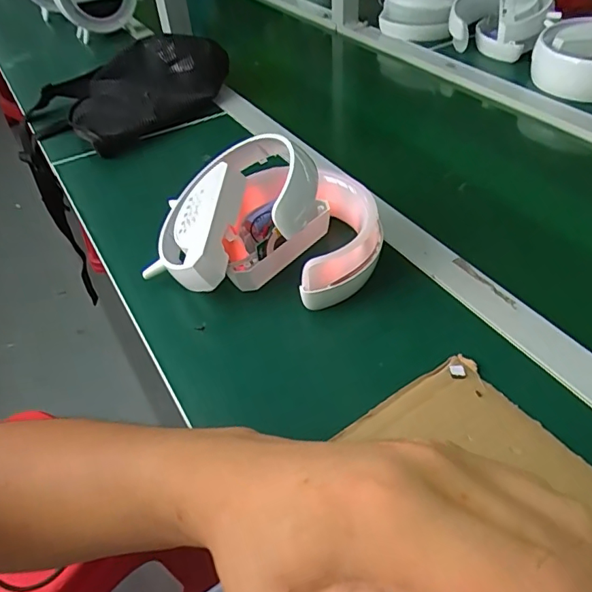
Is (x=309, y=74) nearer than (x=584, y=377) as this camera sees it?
No

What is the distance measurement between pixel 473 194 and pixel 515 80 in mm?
356

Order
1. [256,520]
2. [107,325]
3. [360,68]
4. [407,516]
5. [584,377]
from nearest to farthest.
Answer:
1. [407,516]
2. [256,520]
3. [584,377]
4. [360,68]
5. [107,325]

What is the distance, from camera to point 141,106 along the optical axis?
0.692m

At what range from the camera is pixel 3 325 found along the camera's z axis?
1.499 metres

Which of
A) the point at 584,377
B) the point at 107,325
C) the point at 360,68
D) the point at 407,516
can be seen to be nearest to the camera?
the point at 407,516

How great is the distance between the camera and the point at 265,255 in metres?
0.433

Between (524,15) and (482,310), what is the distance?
60.2 cm

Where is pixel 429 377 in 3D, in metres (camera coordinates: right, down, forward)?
(0.099, 0.061, 0.370)

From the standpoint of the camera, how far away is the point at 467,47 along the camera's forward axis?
2.771ft

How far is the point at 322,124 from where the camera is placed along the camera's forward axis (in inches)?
44.64

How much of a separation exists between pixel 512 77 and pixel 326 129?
452 mm

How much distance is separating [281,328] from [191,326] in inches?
3.01

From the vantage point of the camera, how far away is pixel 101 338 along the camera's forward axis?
1.434 metres

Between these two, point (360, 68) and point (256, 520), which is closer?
point (256, 520)

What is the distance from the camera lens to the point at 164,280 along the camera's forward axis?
1.459ft

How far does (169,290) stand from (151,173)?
0.329m

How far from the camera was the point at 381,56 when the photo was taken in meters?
0.942

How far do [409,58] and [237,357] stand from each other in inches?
29.02

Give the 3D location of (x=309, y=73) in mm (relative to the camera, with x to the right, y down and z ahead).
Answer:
(28, -472, 1054)

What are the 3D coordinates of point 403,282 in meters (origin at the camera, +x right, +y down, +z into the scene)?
(0.097, -0.012, 0.445)

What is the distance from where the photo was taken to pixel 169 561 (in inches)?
27.53

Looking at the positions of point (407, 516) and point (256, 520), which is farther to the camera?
point (256, 520)
